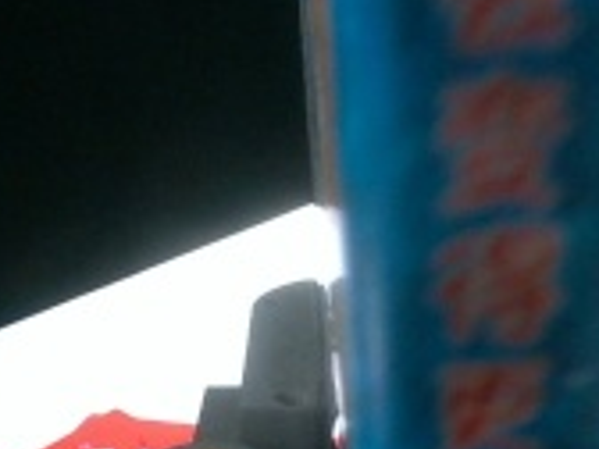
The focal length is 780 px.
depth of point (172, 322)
19.2 in
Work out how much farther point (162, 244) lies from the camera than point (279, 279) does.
34.1 in
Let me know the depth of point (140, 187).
52.8 in
